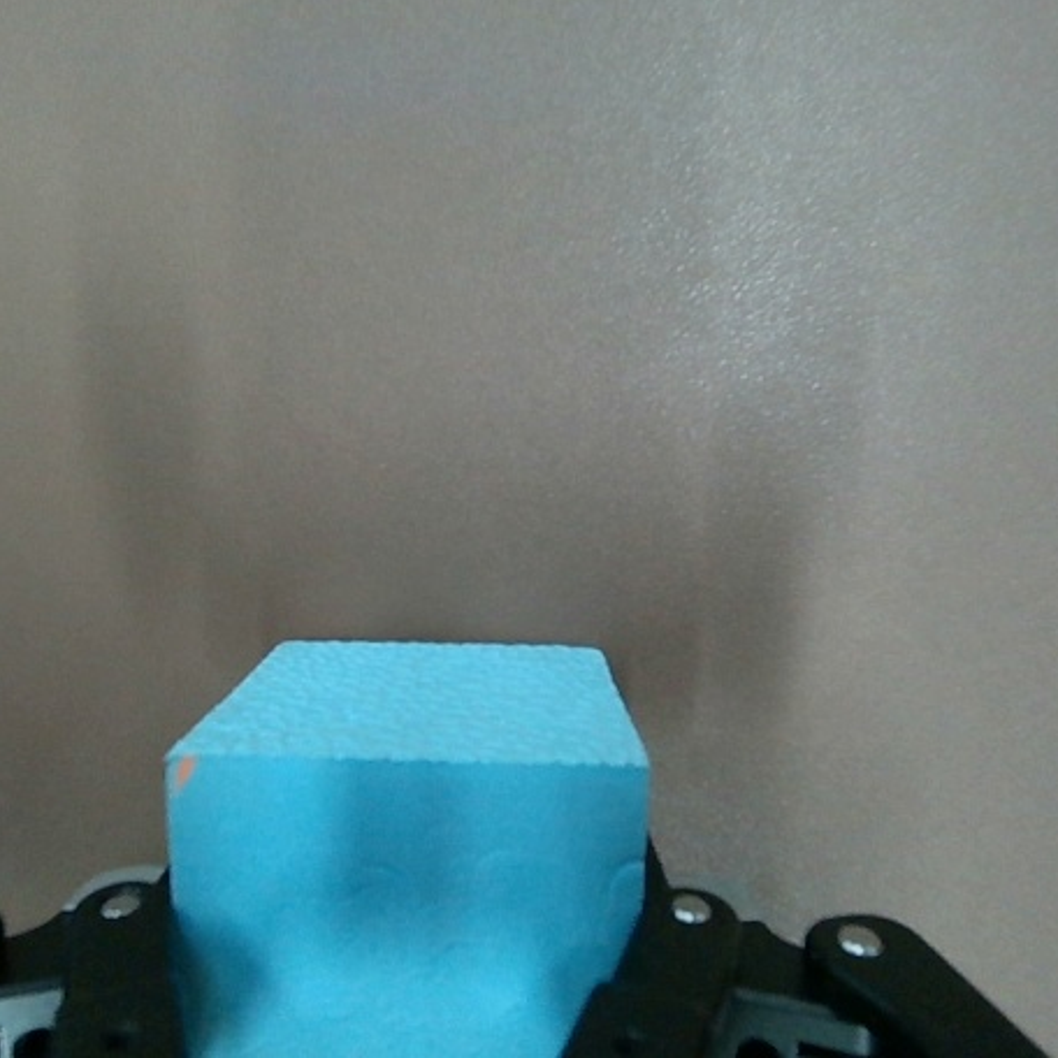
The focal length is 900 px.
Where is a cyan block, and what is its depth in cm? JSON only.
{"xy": [411, 820], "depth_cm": 10.6}
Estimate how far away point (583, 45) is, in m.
0.16
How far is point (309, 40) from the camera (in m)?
0.17
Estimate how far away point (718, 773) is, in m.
0.17
